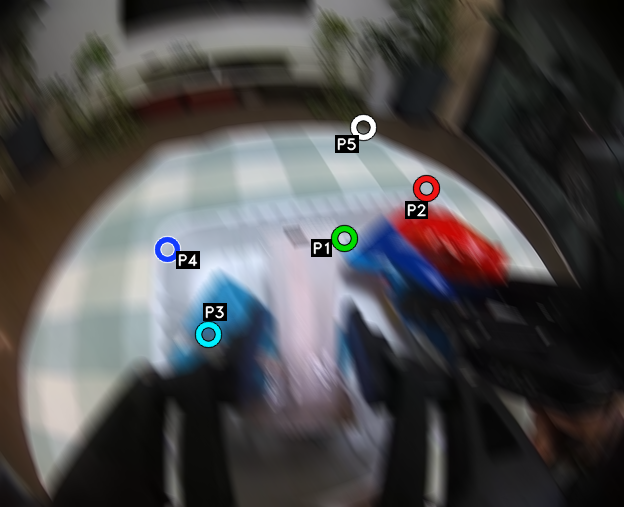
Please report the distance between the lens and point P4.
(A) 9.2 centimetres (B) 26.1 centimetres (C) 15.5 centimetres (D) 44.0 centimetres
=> C
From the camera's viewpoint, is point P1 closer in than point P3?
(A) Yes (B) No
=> B
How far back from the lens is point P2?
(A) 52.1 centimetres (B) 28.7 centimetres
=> B
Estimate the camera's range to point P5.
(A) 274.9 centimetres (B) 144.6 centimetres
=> B
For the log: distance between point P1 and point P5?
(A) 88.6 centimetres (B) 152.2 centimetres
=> B
